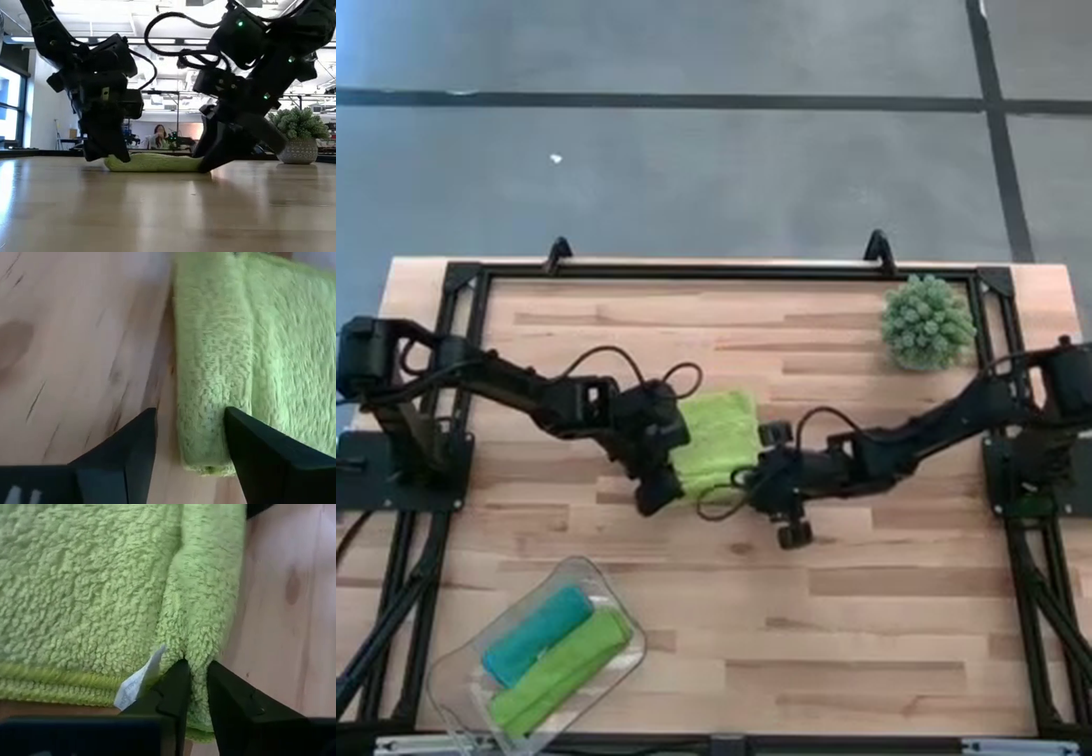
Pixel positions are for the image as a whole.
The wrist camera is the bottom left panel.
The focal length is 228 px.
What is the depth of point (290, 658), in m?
0.170
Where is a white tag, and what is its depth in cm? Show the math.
Location: (140, 683)
Opposite edges: (114, 706), (161, 658)
Apparent size = √((161 − 114)² + (706 − 658)²) = 67 px
True size ≈ 2.6 cm
Distance from the camera = focal length × true size / apparent size = 228 × 2.6 / 67 = 8.8 cm
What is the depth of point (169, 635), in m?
0.100
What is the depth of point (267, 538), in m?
0.159
